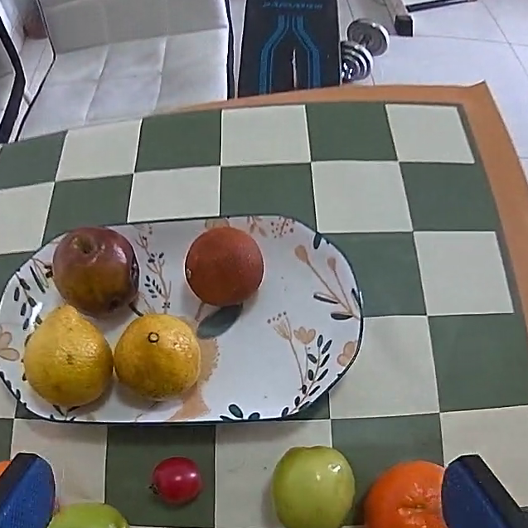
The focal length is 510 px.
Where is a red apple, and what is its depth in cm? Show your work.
Pixel: (94, 271)
Edge pixels: (95, 227), (95, 317)
Apparent size = 317 − 227 = 90 px
True size ≈ 6.4 cm
Depth = focal length × true size / apparent size = 510 × 6.4 / 90 = 36.3 cm
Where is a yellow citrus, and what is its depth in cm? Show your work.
Pixel: (157, 357)
Edge pixels: (157, 313), (157, 402)
Apparent size = 402 − 313 = 89 px
True size ≈ 5.7 cm
Depth = focal length × true size / apparent size = 510 × 5.7 / 89 = 32.7 cm
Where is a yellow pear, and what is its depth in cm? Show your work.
Pixel: (67, 357)
Edge pixels: (40, 323), (95, 402)
Apparent size = √((95 − 40)² + (402 − 323)²) = 96 px
True size ≈ 6.4 cm
Depth = focal length × true size / apparent size = 510 × 6.4 / 96 = 34.0 cm
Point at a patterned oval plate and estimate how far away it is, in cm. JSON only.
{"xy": [307, 351], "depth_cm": 36.1}
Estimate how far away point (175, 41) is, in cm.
97.0
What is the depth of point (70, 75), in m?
0.966
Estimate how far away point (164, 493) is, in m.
0.318
